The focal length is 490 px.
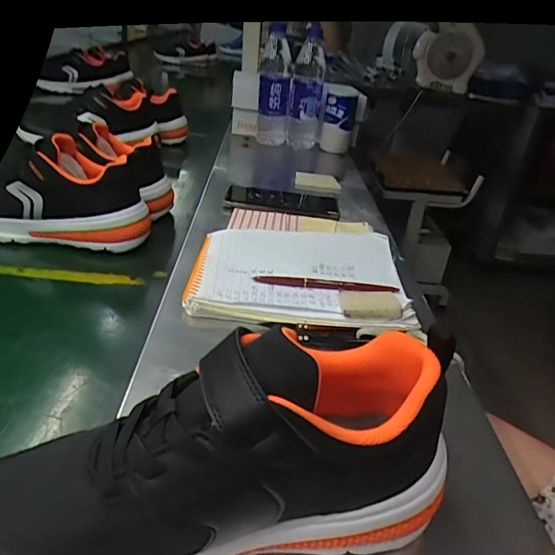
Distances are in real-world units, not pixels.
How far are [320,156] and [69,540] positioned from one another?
0.900 metres

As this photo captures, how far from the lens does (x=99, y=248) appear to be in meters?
0.569

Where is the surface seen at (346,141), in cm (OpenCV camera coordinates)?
(14.5, -28.6, 102.1)

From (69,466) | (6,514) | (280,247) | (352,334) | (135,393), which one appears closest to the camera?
(6,514)

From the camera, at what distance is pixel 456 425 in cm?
34.6

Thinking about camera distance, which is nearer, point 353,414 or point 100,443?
point 100,443

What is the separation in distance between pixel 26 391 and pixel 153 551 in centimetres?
21.9

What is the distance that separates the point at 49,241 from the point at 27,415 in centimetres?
27.9

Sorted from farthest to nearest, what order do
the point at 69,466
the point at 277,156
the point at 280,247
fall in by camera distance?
the point at 277,156 > the point at 280,247 > the point at 69,466

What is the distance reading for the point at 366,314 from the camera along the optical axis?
42.7cm

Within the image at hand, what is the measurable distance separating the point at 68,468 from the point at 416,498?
16.5 centimetres

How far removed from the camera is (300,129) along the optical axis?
0.971m

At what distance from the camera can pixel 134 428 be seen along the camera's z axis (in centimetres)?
21.8

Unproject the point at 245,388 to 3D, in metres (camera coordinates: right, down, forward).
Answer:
(-0.013, 0.044, 0.194)

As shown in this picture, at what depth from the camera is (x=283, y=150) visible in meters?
1.014

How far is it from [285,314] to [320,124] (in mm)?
643

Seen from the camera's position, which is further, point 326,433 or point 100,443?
point 100,443

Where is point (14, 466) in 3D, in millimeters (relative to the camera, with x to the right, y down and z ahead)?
(-120, 87, 222)

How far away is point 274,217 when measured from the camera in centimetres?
64.8

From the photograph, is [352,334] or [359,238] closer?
[352,334]

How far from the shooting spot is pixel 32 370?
38.5 cm

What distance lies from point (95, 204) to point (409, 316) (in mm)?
360

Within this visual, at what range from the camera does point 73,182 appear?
1.754ft
